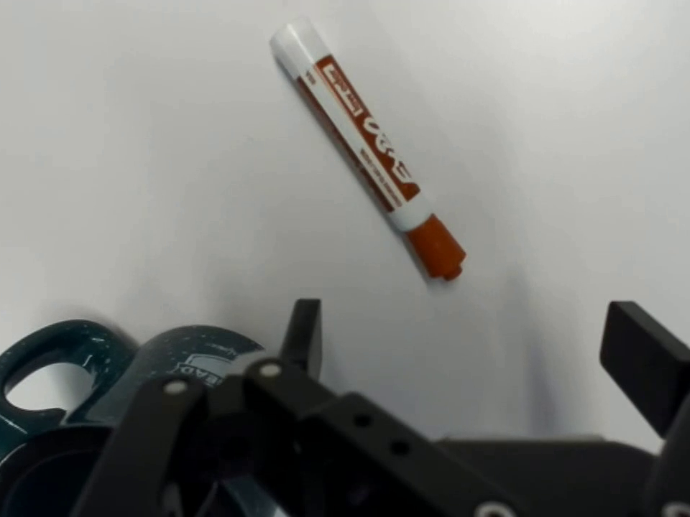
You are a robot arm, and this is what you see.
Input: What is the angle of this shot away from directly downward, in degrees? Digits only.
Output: 20
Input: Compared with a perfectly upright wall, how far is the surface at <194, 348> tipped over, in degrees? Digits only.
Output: 1
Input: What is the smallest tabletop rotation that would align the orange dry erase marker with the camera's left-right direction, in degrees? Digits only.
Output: 53
